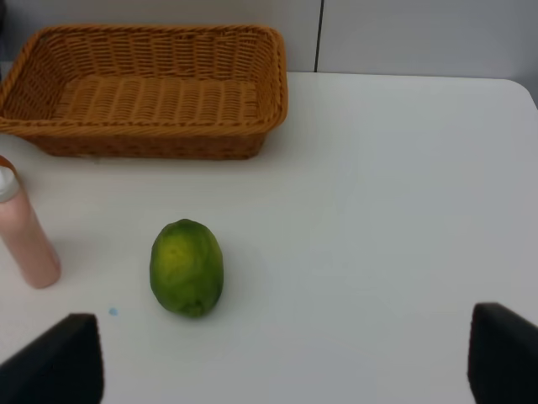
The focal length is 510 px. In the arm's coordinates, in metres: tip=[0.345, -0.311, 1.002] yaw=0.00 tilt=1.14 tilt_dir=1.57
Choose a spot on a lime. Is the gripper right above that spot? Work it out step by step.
Lime: pixel (187, 266)
Where the gripper would land: below the image
Error right in the image ≈ -0.056 m
Error up in the image ≈ 0.168 m
Image right, in the arm's axes = (cos(yaw), sin(yaw)) = (cos(0.00), sin(0.00)) = (1.000, 0.000)
Image up, in the arm's axes = (-sin(yaw), cos(yaw)) = (0.000, 1.000)
Move = error right × image right + error up × image up = -0.056 × (1.000, 0.000) + 0.168 × (0.000, 1.000) = (-0.056, 0.168) m
New position = tip + move = (0.345, -0.311) + (-0.056, 0.168) = (0.289, -0.143) m
Length of the move = √((-0.056)² + 0.168²) = 0.177 m
Lined up (within 0.02 m)? 0.177 ≥ 0.02, so no
